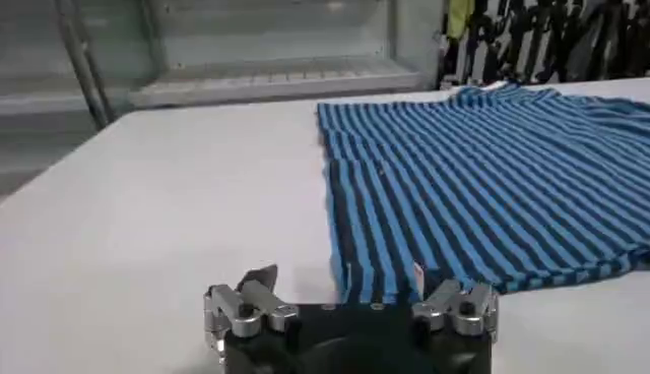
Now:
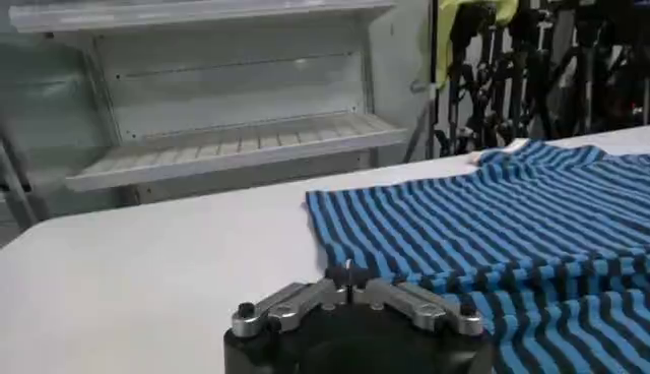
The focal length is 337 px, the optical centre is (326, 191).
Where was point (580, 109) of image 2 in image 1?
[598, 69]
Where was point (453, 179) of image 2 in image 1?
[430, 103]
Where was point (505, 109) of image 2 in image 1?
[520, 63]
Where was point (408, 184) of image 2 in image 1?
[394, 103]
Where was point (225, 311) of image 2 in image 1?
[258, 156]
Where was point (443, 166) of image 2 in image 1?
[427, 95]
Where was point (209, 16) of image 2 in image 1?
out of view
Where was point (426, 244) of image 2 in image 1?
[390, 135]
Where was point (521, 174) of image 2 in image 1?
[483, 103]
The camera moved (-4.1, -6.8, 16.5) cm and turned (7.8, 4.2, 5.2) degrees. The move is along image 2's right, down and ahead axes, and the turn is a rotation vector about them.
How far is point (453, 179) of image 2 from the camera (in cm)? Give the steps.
Same point in image 1: (430, 103)
Lens distortion: small
Without the rotation = (430, 103) rotated by (-7.8, -4.2, -5.2) degrees = (395, 144)
Parallax in x = 395 - 453 = -58 px
Pixels from centre = 395 - 326 = 69 px
Depth = (focal length × move right - pixels from centre × move ahead) / parallax = (337 × (-4.1) - 69 × 16.5) / (-58) = (-1381.7 - 1138.5) / (-58) = -2520.2 / (-58) = 43.5 cm
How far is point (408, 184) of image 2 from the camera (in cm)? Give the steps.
Same point in image 1: (394, 103)
Lens distortion: small
Without the rotation = (394, 103) rotated by (-7.8, -4.2, -5.2) degrees = (361, 147)
Parallax in x = 361 - 408 = -47 px
Pixels from centre = 361 - 326 = 35 px
Depth = (focal length × move right - pixels from centre × move ahead) / parallax = (337 × (-4.1) - 35 × 16.5) / (-47) = (-1381.7 - 577.5) / (-47) = -1959.2 / (-47) = 41.7 cm
